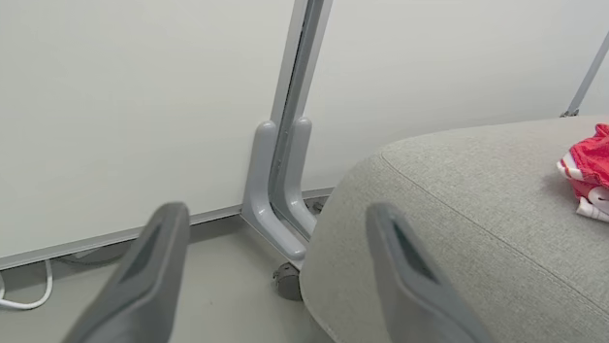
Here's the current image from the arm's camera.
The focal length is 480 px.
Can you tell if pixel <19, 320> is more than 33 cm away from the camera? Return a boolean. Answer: True
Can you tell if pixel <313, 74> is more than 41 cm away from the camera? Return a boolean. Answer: True
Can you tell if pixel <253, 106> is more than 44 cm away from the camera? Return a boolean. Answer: True
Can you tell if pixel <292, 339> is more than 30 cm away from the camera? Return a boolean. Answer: True
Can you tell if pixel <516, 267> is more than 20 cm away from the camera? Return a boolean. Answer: True
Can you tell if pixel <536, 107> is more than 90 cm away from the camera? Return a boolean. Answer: True
